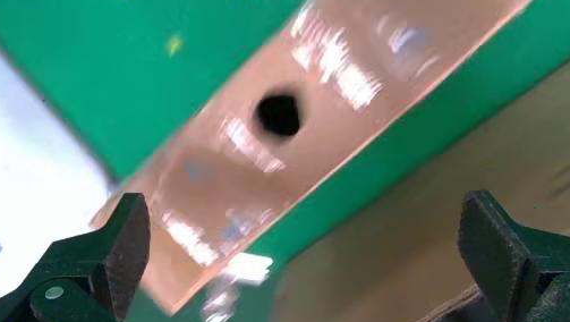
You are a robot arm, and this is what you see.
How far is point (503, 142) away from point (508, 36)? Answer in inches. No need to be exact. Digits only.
3
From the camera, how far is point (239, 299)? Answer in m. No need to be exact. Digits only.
0.46
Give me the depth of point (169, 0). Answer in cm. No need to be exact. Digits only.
39
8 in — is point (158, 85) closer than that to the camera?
no
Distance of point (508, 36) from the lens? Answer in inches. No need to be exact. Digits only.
14
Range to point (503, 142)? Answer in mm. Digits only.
333
